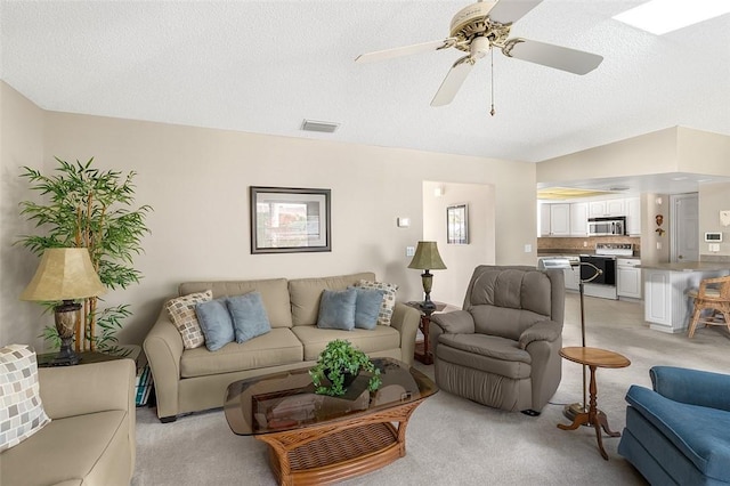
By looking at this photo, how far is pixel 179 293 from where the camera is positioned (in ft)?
11.3

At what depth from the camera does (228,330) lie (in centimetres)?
305

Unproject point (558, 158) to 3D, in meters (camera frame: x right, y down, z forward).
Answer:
(2.87, -1.26, 5.36)

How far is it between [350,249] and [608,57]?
118 inches

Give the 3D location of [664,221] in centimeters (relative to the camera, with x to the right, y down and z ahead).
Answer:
(584, -41, 702)

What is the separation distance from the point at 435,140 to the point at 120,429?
3.96m

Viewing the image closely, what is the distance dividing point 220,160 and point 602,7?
3.35 m

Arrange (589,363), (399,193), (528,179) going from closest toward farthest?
1. (589,363)
2. (399,193)
3. (528,179)

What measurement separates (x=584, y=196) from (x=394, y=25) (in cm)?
776

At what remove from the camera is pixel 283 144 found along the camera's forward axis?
402 cm

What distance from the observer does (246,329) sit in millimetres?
3109

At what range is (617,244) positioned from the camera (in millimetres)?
7719

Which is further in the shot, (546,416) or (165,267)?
(165,267)

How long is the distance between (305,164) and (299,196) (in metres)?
0.38

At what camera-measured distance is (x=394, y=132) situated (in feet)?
13.3

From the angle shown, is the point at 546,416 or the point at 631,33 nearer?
the point at 631,33

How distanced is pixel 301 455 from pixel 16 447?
1311 millimetres

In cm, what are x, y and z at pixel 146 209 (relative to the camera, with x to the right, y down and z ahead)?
(-209, -32, 345)

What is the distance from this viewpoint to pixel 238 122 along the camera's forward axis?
3582mm

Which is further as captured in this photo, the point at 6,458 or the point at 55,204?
the point at 55,204

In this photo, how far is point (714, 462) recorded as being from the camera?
1.51m

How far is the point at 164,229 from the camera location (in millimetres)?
3521

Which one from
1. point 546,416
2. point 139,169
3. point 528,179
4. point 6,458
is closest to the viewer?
point 6,458
